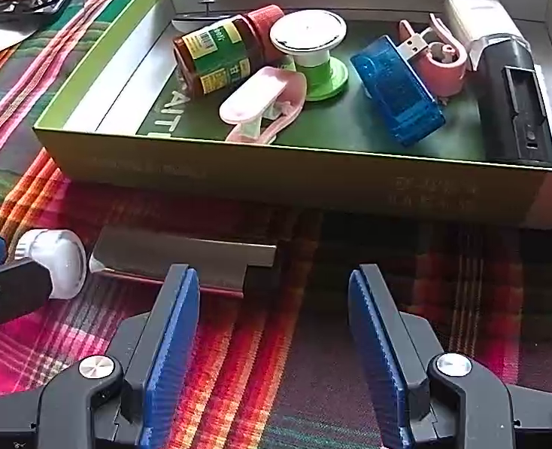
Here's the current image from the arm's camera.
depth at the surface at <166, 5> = 0.27 m
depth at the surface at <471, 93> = 0.20 m
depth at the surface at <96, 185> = 0.21 m
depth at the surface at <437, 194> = 0.15 m
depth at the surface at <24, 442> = 0.07 m
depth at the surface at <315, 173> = 0.16 m
